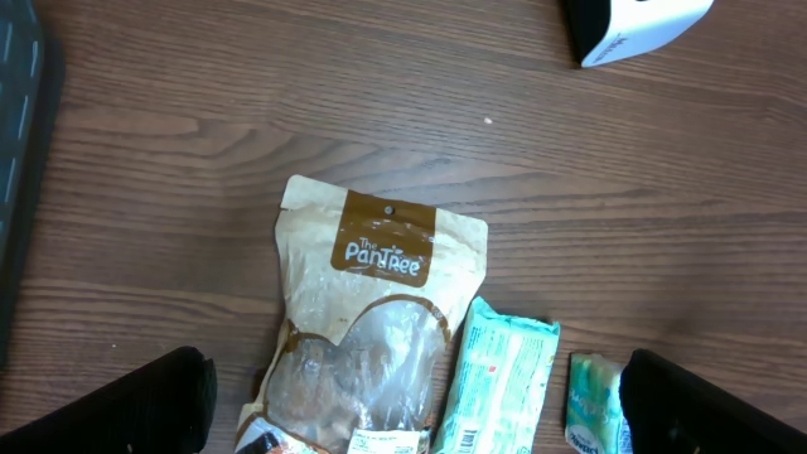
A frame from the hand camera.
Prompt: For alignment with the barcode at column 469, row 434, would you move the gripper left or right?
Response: Right.

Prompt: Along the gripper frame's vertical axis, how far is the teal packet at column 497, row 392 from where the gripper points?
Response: Move 17.4 cm down.

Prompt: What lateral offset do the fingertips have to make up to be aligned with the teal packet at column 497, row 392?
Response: 7.0 cm right, more or less.

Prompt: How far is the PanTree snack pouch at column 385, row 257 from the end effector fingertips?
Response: Distance is 19.2 cm.

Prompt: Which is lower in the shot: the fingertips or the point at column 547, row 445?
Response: In the shot, the point at column 547, row 445 appears lower than the fingertips.

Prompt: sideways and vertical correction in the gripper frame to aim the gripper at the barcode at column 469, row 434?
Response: It's 4.9 cm right and 19.9 cm down in the gripper's frame.

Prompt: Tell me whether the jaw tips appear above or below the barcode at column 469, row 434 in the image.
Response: In the image, the jaw tips are above the barcode at column 469, row 434.

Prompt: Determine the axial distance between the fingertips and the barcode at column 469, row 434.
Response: The barcode at column 469, row 434 is 13.4 cm ahead.

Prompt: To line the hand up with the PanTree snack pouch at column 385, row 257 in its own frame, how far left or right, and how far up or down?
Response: Shift 1.4 cm left and 7.3 cm down.

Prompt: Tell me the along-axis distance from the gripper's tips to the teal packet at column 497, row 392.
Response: 15.1 cm.

